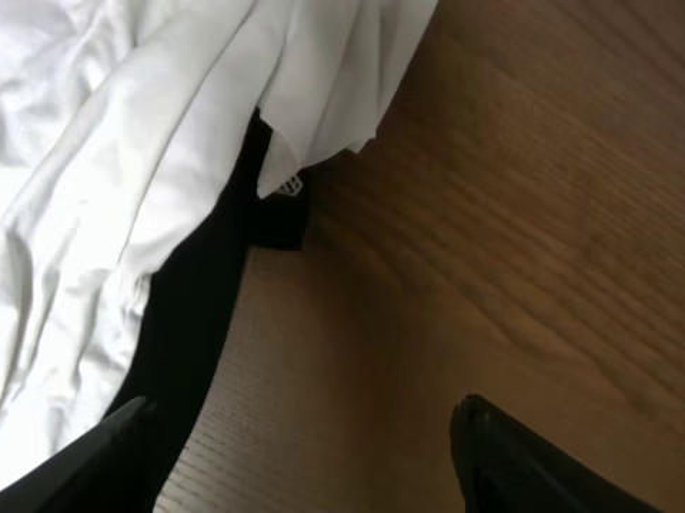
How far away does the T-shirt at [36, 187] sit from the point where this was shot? In this image, the depth of the T-shirt at [36, 187] is roughly 192 millimetres.
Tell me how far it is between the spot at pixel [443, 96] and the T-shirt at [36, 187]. The spot at pixel [443, 96] and the T-shirt at [36, 187] sit about 216 millimetres from each other.
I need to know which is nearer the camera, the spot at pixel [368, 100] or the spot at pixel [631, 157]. Of the spot at pixel [631, 157] and the spot at pixel [368, 100], the one nearer the lens is the spot at pixel [368, 100].
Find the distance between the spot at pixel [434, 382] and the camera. The camera sees the spot at pixel [434, 382] at a depth of 267 millimetres.
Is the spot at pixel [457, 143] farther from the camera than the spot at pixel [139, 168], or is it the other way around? Of the spot at pixel [457, 143] and the spot at pixel [139, 168], the more remote from the camera is the spot at pixel [457, 143].
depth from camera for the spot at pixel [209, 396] The spot at pixel [209, 396] lies at roughly 239 millimetres from the camera.
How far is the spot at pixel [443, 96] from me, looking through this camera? The spot at pixel [443, 96] is at a depth of 272 millimetres.
